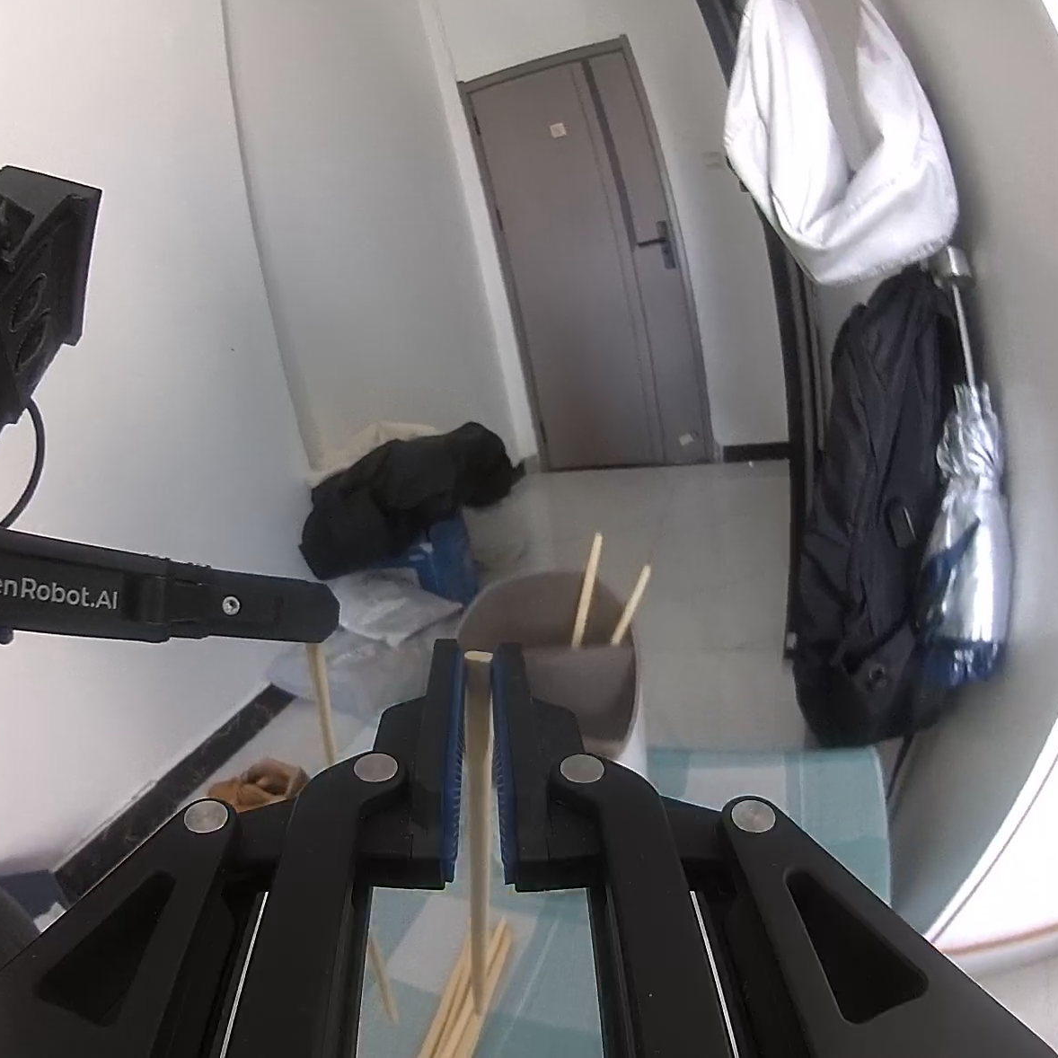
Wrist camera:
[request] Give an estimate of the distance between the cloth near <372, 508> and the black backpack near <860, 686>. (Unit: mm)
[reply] about 1033 mm
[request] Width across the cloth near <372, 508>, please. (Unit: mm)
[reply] about 225 mm
